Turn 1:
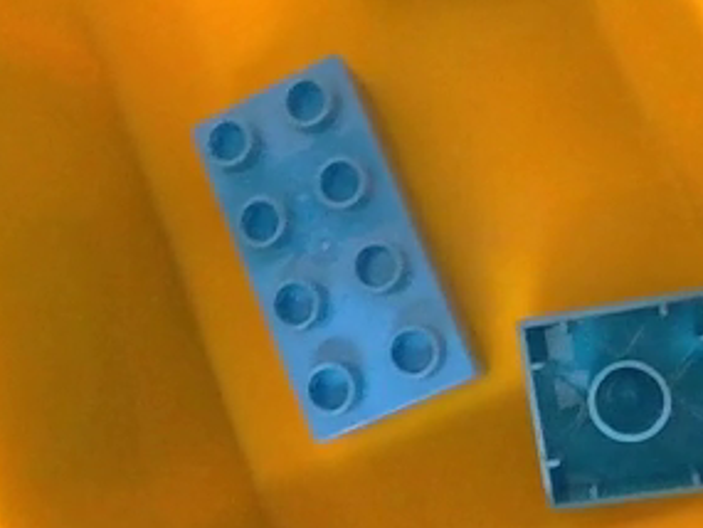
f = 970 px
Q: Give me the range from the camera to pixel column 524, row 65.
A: 183 mm.
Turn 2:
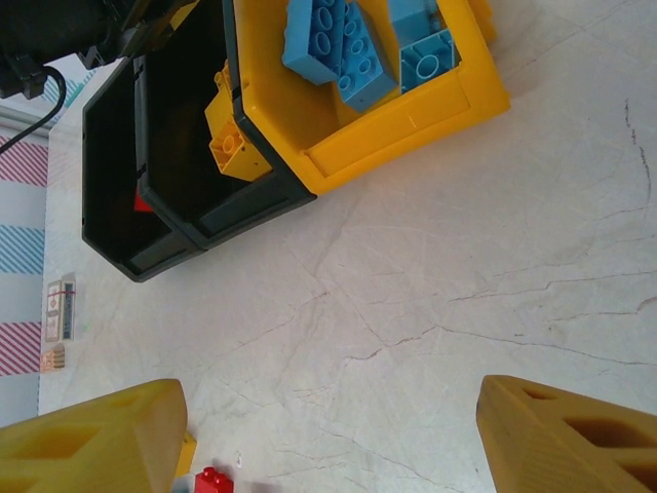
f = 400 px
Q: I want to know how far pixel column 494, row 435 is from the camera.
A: 86 mm.
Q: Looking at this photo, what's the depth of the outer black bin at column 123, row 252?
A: 391 mm.
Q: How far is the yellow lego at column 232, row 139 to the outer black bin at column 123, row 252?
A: 181 mm.
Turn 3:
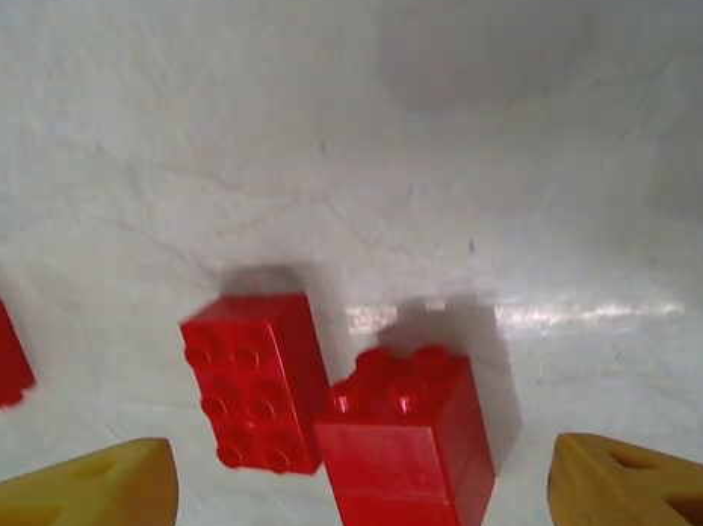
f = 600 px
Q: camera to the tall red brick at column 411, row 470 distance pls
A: 135 mm.
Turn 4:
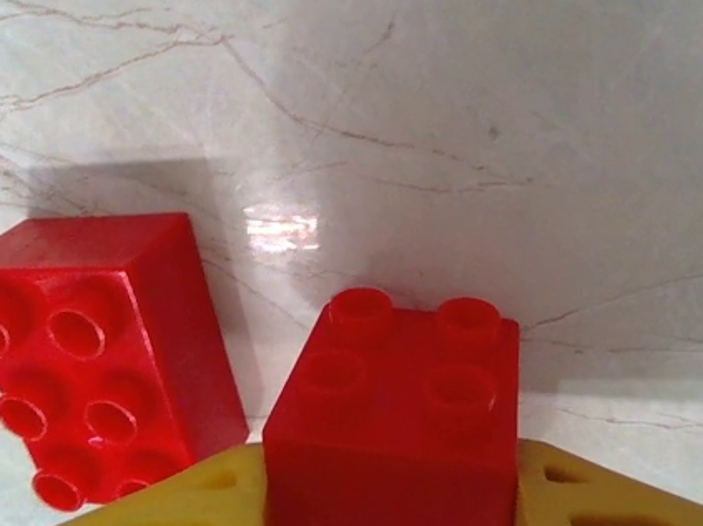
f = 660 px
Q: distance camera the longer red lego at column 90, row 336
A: 97 mm.
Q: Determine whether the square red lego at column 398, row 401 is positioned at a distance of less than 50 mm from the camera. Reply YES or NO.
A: NO.
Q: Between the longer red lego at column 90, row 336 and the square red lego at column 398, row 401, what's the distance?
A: 46 mm.
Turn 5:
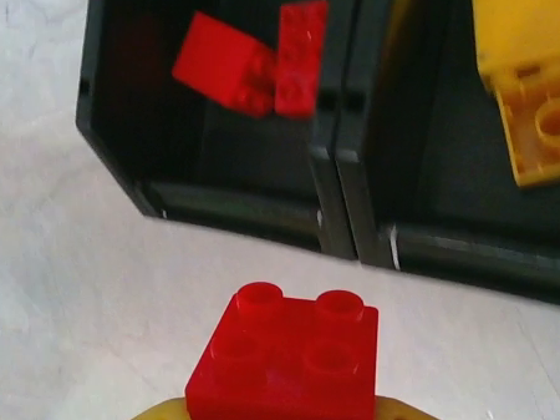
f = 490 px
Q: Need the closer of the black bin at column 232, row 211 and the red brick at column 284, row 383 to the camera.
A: The red brick.
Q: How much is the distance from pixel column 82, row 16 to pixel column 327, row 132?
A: 243 mm.
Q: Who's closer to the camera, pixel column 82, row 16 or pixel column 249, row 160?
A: Pixel column 249, row 160.
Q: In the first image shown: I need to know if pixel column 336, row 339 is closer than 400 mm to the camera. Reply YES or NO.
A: YES.
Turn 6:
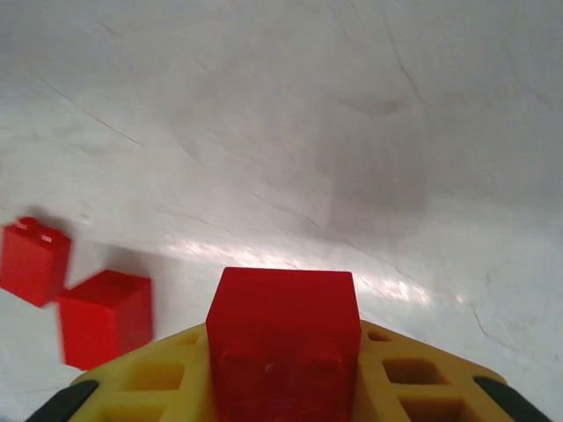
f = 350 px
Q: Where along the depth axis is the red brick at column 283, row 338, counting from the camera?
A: 69 mm.
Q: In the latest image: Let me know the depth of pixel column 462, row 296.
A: 145 mm.
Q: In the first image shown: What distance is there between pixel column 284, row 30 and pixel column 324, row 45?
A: 9 mm.
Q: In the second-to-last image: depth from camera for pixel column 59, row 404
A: 333 mm.
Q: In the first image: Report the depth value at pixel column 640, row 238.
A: 175 mm.
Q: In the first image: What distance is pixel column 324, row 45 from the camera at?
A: 195 mm.
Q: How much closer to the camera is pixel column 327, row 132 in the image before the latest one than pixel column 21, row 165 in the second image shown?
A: 604 mm.
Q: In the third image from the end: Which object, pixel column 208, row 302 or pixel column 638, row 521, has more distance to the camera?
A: Pixel column 208, row 302.
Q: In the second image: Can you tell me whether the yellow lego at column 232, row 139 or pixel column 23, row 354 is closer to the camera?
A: The yellow lego at column 232, row 139.
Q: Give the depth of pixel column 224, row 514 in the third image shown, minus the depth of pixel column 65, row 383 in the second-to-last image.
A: -110 mm.
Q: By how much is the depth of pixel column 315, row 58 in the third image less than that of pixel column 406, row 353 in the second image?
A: 92 mm.
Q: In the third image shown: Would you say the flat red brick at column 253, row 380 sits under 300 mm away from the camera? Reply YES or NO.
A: YES.
